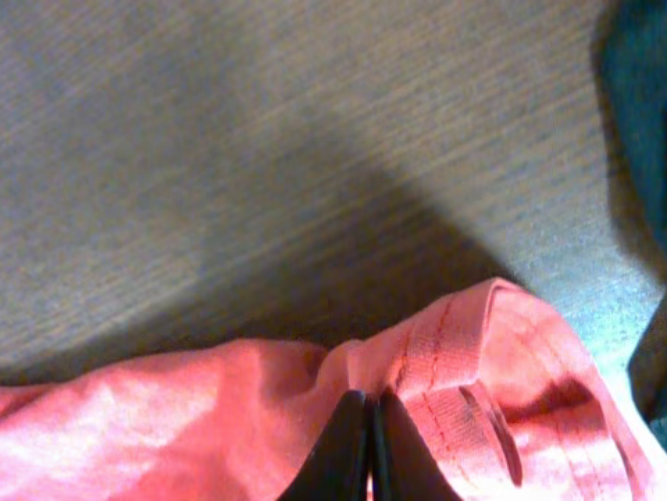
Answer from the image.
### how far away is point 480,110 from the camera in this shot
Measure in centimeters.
The distance from the camera to point 480,110 comes out to 14.1 centimetres.

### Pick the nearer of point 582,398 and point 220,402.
Of point 582,398 and point 220,402, the shallower in depth is point 582,398.

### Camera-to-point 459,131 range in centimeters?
From the lens, point 459,131 is about 14.3 centimetres away.

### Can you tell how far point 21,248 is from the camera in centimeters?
Measured from the camera, point 21,248 is 17.5 centimetres away.

